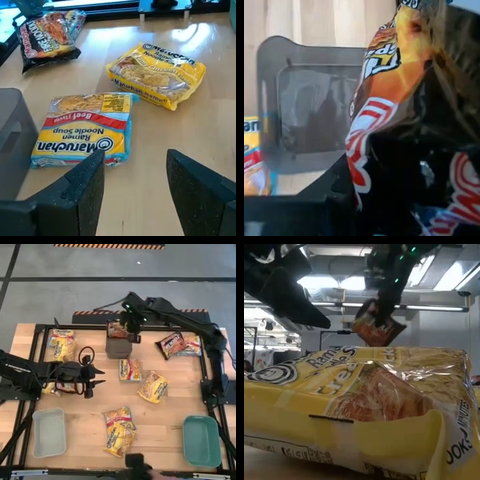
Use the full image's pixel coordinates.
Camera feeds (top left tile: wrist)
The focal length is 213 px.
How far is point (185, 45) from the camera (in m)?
0.434
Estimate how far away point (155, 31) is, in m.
0.491
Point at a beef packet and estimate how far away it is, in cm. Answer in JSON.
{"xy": [82, 128], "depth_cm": 27.9}
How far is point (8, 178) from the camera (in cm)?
24.2
